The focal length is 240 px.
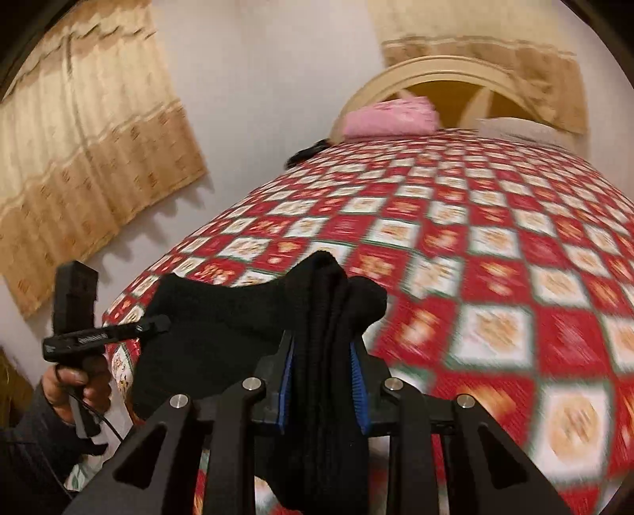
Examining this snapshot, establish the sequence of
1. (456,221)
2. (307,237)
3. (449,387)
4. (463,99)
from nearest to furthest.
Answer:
(449,387), (456,221), (307,237), (463,99)

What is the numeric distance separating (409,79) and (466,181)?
1258mm

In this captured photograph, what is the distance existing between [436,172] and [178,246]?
2.667 feet

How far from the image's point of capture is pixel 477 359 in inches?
6.65

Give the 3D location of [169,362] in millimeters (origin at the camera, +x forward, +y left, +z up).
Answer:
(179, 136, -81)

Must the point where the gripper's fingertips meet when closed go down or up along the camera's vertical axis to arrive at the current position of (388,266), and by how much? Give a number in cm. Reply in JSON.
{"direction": "up", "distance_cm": 4.6}

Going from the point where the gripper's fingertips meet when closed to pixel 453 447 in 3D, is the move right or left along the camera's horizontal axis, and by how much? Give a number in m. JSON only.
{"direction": "right", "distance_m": 0.037}

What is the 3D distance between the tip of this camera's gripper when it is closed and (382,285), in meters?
0.195

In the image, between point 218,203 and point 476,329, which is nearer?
point 476,329

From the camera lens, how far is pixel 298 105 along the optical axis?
68.01 inches

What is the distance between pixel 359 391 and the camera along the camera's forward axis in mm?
74

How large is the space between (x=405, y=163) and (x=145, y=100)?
1.525 m

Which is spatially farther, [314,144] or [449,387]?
[314,144]

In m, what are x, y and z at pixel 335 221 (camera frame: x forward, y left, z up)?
(0.473, -0.031, 0.102)

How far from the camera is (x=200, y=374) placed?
6.30 inches

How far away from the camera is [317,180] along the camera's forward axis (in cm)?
78.7

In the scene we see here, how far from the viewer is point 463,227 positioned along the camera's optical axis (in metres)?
0.354

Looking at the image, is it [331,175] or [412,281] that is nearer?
[412,281]

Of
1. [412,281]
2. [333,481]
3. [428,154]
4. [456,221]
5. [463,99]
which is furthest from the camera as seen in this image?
[463,99]

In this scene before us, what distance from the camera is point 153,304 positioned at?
228 millimetres

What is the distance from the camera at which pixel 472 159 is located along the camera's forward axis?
64.3cm

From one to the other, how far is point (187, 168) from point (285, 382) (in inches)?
63.69

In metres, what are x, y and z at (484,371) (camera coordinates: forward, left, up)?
(0.155, -0.137, -0.082)

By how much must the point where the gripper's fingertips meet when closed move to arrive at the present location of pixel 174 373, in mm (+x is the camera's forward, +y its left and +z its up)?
(40, 126, -50)

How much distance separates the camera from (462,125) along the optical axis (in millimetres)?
1172

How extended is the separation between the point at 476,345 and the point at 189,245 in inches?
28.33

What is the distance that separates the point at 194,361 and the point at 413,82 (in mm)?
1809
